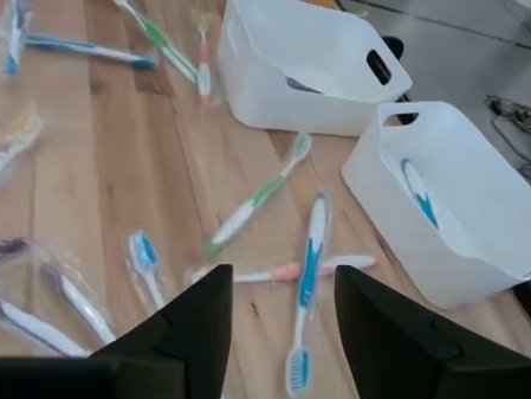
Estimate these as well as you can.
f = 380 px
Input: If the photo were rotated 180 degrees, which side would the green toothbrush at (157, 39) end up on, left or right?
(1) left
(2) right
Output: (2) right
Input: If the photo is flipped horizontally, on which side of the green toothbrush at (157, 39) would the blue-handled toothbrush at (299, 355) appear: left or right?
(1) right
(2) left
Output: (2) left
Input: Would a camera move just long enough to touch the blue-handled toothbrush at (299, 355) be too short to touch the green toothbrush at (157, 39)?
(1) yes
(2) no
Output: (1) yes
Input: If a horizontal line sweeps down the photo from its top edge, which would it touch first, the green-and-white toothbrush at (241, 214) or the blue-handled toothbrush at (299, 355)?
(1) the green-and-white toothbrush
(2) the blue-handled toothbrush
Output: (1) the green-and-white toothbrush
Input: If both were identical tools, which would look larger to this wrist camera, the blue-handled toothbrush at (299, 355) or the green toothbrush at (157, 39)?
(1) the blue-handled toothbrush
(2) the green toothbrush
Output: (1) the blue-handled toothbrush
